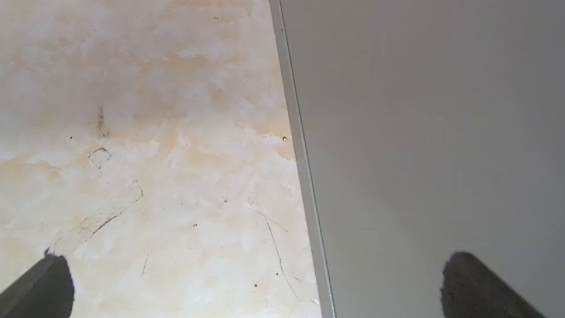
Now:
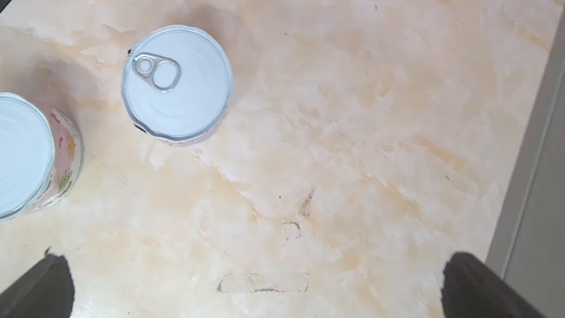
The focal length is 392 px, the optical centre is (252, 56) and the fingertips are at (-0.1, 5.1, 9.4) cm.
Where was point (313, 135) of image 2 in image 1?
[73, 62]
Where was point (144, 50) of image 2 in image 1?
out of view
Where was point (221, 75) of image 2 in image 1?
out of view
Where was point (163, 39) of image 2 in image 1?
out of view
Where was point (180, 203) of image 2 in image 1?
out of view
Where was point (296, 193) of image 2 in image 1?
[86, 123]
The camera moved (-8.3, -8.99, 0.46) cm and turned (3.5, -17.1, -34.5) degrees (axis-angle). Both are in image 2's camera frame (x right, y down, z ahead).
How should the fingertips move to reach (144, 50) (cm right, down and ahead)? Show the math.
In image 1: out of view, so can't triangulate
Estimated depth ≈ 26.7 cm
Right of the camera = (x - centre x) * depth / focal length = (144 - 252) * 26.7 / 392 = -7.4 cm
Down from the camera = (y - centre y) * depth / focal length = (50 - 56) * 26.7 / 392 = -0.4 cm
Offset = (right, down, depth) - fingertips = (-7.4, -0.4, 26.7) - (-0.1, 5.1, 9.4) = (-7.3, -5.5, 17.3) cm
Is that point where the fingertips would close? no
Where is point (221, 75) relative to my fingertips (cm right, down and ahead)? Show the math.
In image 1: out of view, so can't triangulate
Estimated depth ≈ 26.7 cm
Right of the camera = (x - centre x) * depth / focal length = (221 - 252) * 26.7 / 392 = -2.1 cm
Down from the camera = (y - centre y) * depth / focal length = (75 - 56) * 26.7 / 392 = 1.3 cm
Offset = (right, down, depth) - fingertips = (-2.1, 1.3, 26.7) - (-0.1, 5.1, 9.4) = (-2.0, -3.8, 17.3) cm
Is that point where the fingertips would close? no
